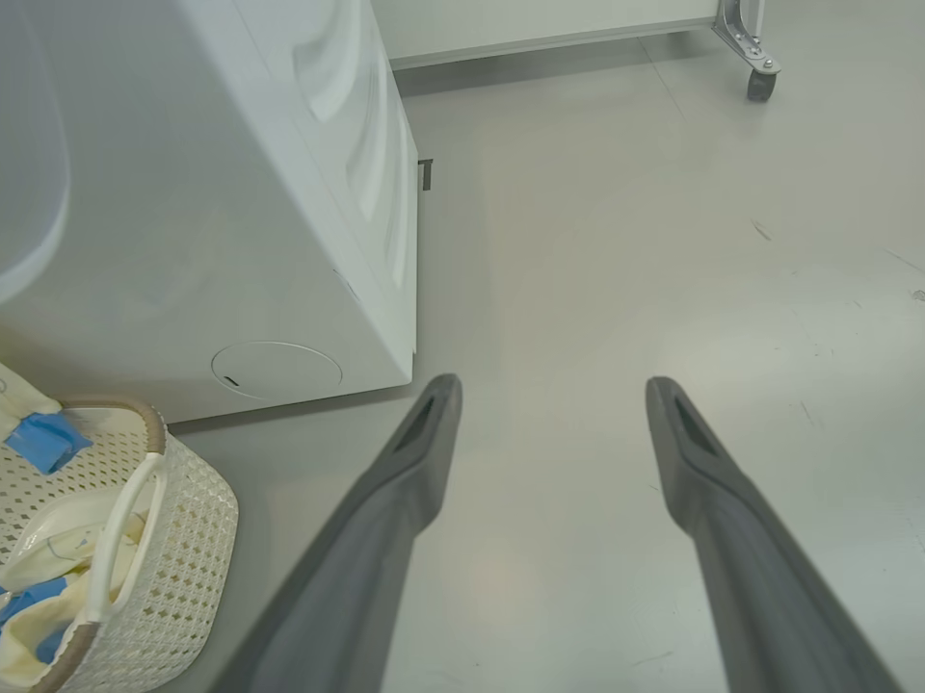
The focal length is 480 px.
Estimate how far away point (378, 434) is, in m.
0.447
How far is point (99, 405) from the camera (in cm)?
33.5
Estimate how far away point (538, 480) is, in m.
0.409
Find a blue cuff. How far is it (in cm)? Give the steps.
Pixel: (44, 441)
Endpoints: (23, 418), (68, 461)
Span in the image = √((68 - 23)² + (461 - 418)²) = 62 px
True span ≈ 4.1 cm
Distance = focal length × true span / span in the image = 480 × 4.1 / 62 = 31.7 cm
